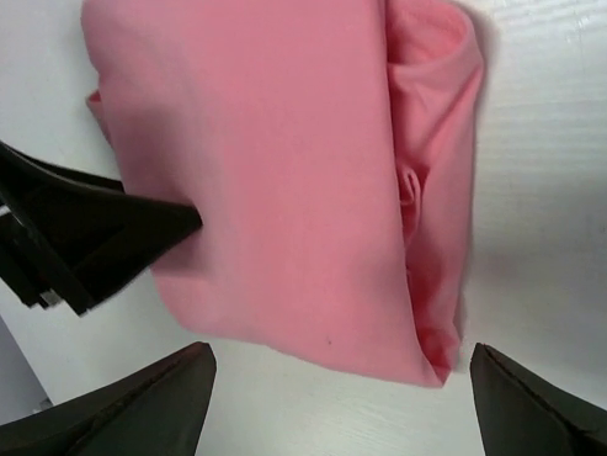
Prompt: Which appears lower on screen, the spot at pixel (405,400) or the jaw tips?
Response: The spot at pixel (405,400)

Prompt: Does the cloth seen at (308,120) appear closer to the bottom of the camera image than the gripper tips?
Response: No

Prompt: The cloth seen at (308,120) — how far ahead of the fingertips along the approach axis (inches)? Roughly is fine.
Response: 5

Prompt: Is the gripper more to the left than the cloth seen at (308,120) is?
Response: No

